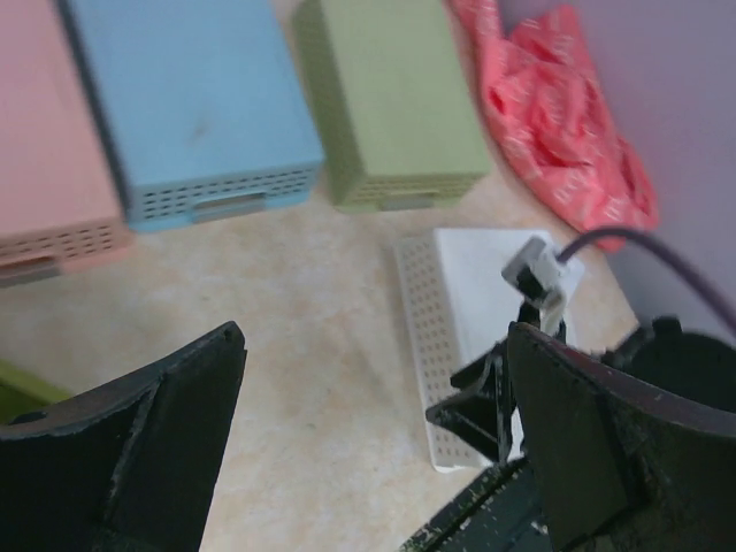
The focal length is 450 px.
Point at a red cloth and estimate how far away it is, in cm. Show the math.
Pixel: (550, 121)
Edges: (494, 139), (602, 92)
Span in the image = √((602 − 494)² + (139 − 92)²) = 118 px
Physical span ≈ 19.8 cm
Distance = focal length × physical span ÷ span in the image = 450 × 19.8 ÷ 118 = 75.5 cm
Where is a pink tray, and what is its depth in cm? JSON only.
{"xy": [62, 224], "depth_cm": 35.1}
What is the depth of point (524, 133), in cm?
70.3
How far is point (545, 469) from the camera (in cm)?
11.4
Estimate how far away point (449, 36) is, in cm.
61.8
